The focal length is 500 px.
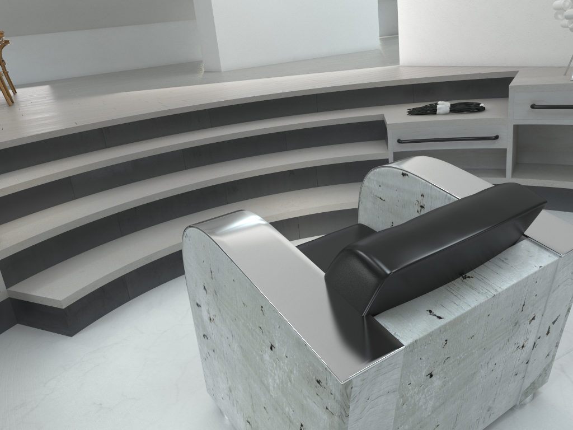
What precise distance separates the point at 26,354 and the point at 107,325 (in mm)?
317

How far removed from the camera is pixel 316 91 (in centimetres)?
356

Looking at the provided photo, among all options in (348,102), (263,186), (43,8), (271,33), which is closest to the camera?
(263,186)

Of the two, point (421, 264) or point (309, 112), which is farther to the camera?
point (309, 112)

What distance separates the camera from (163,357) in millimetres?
1853

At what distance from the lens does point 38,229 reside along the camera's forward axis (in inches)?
91.8

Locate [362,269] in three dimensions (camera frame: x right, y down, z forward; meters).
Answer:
(0.14, 0.13, 0.92)

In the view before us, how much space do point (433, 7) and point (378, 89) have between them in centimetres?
104

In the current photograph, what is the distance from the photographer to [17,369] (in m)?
1.88

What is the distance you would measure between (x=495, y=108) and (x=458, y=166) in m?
0.41

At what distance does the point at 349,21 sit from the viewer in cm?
739

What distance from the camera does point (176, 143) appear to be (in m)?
3.09

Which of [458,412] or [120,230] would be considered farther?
[120,230]

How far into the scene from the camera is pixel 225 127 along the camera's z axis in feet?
11.2

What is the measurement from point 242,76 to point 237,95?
5.79 ft

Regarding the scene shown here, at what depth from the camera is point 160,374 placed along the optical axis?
69.1 inches

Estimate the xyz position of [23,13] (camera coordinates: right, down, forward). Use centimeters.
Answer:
(-494, -350, 930)

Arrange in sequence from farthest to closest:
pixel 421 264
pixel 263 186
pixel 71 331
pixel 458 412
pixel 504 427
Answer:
pixel 263 186 → pixel 71 331 → pixel 504 427 → pixel 458 412 → pixel 421 264

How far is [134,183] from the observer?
2952mm

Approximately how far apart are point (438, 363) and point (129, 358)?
127 cm

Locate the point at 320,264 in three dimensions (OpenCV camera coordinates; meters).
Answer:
(0.10, 0.19, 1.50)

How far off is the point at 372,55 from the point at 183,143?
4.11 m

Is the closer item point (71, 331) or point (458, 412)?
point (458, 412)
